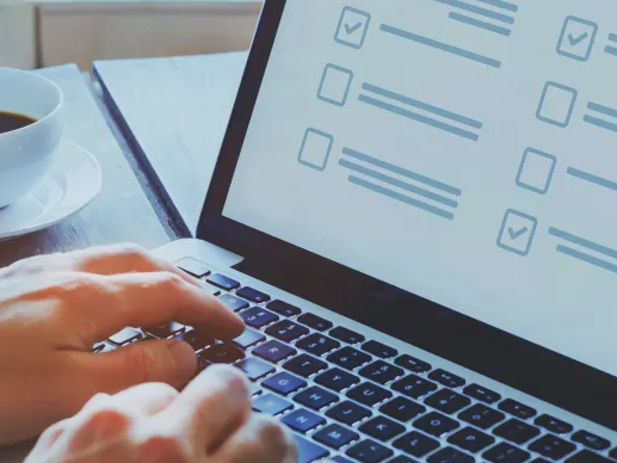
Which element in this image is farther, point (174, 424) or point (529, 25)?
point (529, 25)

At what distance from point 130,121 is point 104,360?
0.43 meters

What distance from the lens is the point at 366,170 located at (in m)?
0.80

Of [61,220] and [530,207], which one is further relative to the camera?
[61,220]

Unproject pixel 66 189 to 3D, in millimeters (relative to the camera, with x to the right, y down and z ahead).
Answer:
(-170, -30, 925)

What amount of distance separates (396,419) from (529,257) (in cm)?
12

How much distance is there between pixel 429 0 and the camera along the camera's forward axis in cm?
78

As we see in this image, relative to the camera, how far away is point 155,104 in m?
1.12

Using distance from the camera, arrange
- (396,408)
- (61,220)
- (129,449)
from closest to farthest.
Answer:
(129,449) → (396,408) → (61,220)

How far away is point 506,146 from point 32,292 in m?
0.27

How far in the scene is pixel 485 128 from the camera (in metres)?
0.76

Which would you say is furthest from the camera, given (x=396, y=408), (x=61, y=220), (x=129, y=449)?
(x=61, y=220)

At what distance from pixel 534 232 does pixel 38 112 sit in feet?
1.19

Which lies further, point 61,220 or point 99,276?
point 61,220

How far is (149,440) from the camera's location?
1.93 ft

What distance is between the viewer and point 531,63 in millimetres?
739

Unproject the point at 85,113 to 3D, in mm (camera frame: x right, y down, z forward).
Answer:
(-185, -98, 1093)

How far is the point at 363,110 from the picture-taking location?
2.63ft

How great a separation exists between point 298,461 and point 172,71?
0.61 meters

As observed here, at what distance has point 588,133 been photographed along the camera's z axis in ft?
2.36

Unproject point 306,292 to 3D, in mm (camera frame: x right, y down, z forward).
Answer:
(-2, 37, 803)

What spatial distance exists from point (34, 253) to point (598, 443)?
381 millimetres

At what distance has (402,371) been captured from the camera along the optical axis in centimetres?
73
